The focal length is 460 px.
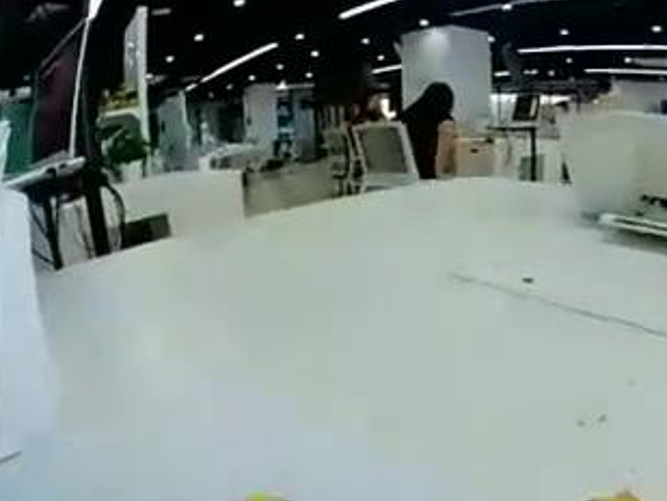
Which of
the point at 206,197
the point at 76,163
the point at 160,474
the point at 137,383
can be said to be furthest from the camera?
the point at 206,197

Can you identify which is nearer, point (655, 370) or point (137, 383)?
point (655, 370)

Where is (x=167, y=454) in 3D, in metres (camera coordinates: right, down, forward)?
(-0.079, 0.087, 0.180)

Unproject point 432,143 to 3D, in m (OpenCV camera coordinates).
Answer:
(0.580, -0.656, 2.664)

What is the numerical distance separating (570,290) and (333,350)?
0.629 ft

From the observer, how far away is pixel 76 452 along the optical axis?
0.601 feet

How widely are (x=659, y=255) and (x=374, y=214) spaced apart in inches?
15.90

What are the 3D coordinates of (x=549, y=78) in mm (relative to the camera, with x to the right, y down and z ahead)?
(2777, -2422, 5358)

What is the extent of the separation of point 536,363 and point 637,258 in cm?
25.5

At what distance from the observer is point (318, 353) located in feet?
0.862

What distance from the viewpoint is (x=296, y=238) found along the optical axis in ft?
1.849

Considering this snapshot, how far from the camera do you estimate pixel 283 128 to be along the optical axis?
18.404ft

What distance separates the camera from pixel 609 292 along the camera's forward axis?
299mm

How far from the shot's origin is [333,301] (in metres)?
0.345

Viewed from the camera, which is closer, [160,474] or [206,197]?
[160,474]

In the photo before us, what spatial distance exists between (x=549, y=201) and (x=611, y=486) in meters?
0.662

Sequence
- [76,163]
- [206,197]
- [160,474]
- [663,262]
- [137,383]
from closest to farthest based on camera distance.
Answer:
[160,474] → [137,383] → [663,262] → [76,163] → [206,197]

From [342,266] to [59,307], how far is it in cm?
30.1

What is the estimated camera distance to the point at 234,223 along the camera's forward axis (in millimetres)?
712

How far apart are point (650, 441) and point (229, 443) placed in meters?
0.182

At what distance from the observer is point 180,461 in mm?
175

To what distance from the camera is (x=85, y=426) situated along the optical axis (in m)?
0.205
